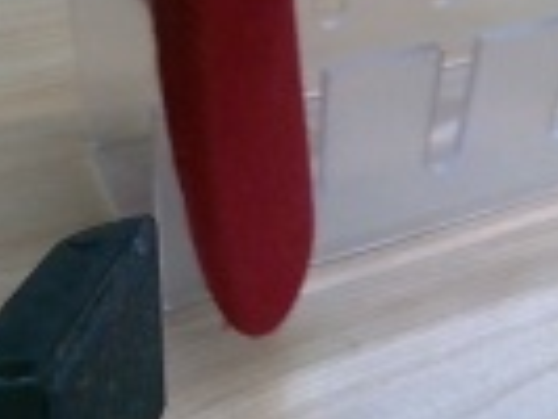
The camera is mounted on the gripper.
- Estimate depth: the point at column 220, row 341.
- approx. 221 millimeters
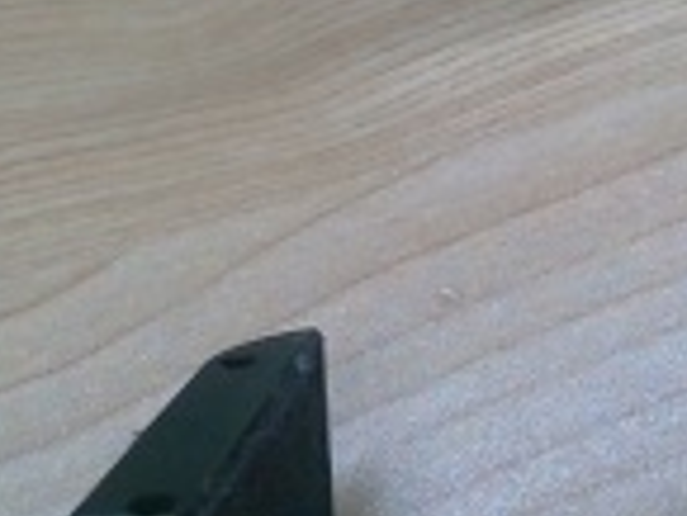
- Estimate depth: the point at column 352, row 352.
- approx. 119 millimeters
